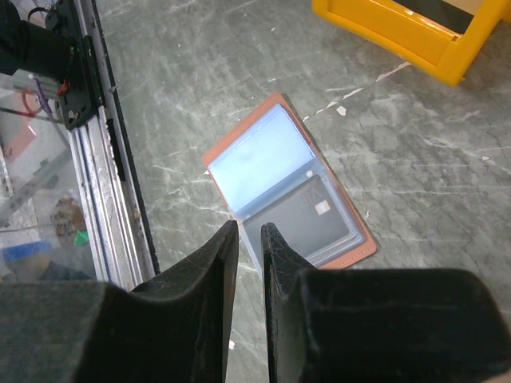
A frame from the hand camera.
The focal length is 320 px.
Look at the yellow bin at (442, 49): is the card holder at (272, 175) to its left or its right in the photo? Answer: Left.
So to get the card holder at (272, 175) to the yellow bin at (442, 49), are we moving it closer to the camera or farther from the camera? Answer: Closer.
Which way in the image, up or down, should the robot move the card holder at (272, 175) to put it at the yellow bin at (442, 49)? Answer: Up.
